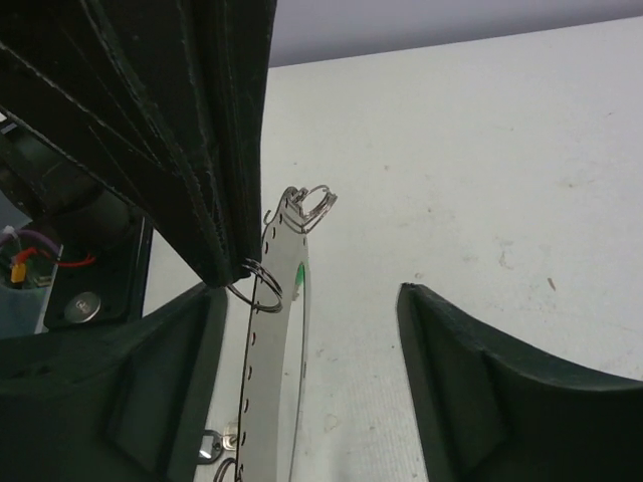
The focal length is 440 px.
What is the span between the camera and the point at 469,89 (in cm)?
53.7

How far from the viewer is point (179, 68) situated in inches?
3.18

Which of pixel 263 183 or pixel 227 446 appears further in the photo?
pixel 263 183

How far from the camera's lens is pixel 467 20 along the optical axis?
605 millimetres

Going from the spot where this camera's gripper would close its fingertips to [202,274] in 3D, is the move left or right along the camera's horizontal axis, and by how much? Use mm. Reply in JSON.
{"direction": "left", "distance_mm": 29}

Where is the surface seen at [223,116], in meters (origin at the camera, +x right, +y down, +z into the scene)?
(-0.021, -0.027, 0.094)

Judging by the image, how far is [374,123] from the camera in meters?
0.509

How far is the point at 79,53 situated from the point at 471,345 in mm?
102

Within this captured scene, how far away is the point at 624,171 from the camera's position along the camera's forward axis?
43.7cm

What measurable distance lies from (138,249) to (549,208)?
0.389 metres

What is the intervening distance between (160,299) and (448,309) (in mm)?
318

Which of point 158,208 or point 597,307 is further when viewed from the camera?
point 597,307

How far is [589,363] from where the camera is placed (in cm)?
32.2

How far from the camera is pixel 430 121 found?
19.84 inches

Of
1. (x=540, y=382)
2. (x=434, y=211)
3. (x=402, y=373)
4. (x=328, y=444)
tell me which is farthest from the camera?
(x=434, y=211)

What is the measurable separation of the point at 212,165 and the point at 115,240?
0.346 meters

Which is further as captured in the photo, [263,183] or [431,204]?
[263,183]

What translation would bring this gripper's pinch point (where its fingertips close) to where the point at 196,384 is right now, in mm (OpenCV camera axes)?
(-30, 20, -34)

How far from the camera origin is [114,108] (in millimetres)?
95

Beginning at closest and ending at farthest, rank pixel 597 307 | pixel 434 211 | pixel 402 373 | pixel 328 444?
pixel 328 444 → pixel 402 373 → pixel 597 307 → pixel 434 211

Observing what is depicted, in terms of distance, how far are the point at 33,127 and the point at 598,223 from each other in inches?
17.25

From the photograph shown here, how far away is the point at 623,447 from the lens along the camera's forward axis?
47 millimetres

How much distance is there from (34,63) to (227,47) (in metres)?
0.042

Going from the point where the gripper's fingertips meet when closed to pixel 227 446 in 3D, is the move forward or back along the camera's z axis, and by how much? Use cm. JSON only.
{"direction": "forward", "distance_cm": 15.1}

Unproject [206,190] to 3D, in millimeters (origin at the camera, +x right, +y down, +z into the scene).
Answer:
(-26, -11, 98)

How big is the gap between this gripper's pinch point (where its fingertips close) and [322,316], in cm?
21.4

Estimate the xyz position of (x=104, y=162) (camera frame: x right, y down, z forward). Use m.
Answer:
(-0.055, -0.020, 0.111)
